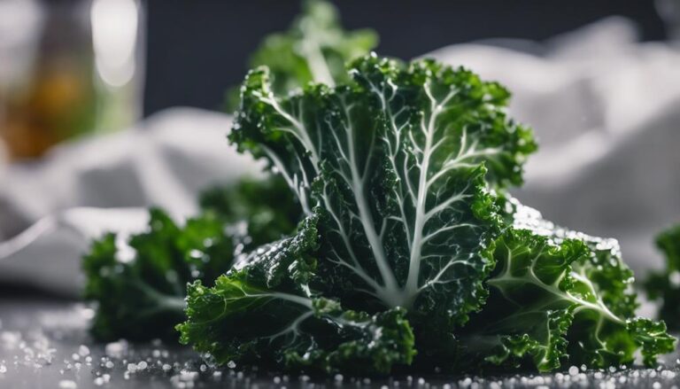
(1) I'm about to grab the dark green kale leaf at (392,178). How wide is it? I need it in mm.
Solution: 120 mm
